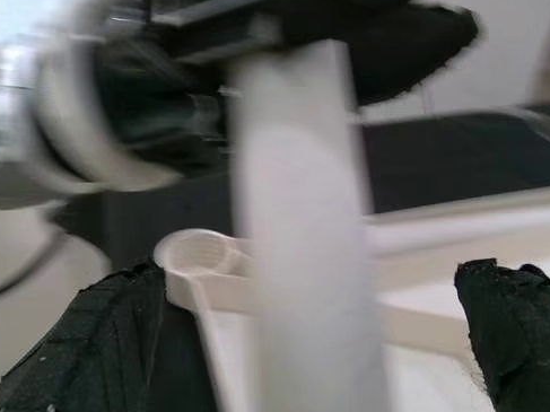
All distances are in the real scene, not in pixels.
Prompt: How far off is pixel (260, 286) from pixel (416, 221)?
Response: 26.5 centimeters

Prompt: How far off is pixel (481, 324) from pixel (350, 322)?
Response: 3.4 centimeters

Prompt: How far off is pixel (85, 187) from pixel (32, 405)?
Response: 11.1 centimeters

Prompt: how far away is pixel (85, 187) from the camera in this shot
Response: 15.9 centimeters

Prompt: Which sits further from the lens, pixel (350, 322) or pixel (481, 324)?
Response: Pixel (350, 322)

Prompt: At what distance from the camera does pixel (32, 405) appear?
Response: 5.9 centimeters

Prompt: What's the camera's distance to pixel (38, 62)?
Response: 14.2 centimeters

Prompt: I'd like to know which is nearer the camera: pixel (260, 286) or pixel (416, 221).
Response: Pixel (260, 286)

